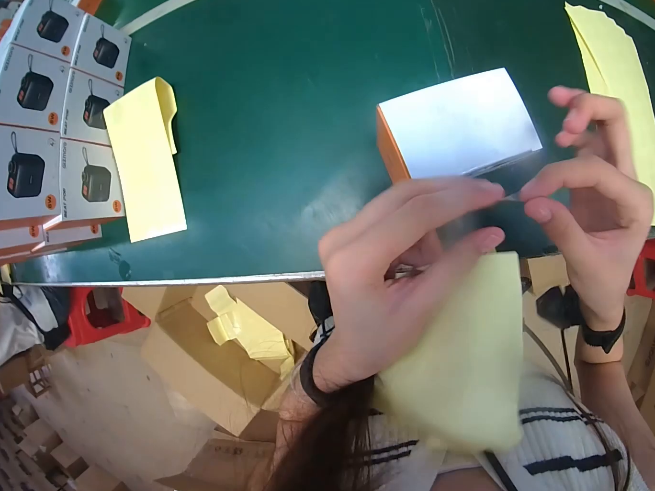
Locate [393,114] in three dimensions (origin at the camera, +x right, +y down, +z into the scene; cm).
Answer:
(3.9, -7.9, 16.1)

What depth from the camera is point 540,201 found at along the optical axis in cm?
11.1

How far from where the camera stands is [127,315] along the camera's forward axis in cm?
113.2

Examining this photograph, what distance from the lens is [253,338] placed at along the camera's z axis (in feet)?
3.710

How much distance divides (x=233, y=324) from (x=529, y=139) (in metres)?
1.166

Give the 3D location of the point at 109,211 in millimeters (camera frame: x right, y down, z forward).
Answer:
(-284, -42, 303)

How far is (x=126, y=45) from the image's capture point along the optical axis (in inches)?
11.38

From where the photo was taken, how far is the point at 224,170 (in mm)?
300

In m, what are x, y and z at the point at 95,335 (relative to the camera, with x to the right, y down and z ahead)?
(-1.040, 0.399, 0.965)

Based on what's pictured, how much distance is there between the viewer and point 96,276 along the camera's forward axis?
0.358 metres

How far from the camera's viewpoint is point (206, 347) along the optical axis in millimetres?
1136

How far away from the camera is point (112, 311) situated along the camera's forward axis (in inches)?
53.79

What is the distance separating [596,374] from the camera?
0.204 meters
